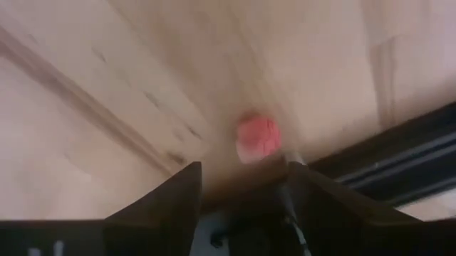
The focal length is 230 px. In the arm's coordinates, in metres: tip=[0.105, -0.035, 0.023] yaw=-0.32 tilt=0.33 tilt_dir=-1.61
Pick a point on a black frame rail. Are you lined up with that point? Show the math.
Black frame rail: pixel (399, 160)
Going straight down, the gripper lands at: (236, 116)
Offset right in the image ≈ 0.116 m
Offset up in the image ≈ -0.035 m
Image right, in the arm's axes = (cos(yaw), sin(yaw)) = (cos(-0.32), sin(-0.32)) = (0.949, -0.315)
Image up, in the arm's axes = (-sin(yaw), cos(yaw)) = (0.315, 0.949)
Move = offset right × image right + offset up × image up = 0.116 × (0.949, -0.315) + (-0.035) × (0.315, 0.949) = (0.099, -0.070) m
Target = tip + move = (0.105, -0.035) + (0.099, -0.070) = (0.204, -0.105) m
Length of the move = √(0.099² + (-0.070)²) = 0.121 m
Lined up (within 0.02 m)? 0.121 ≥ 0.02, so no
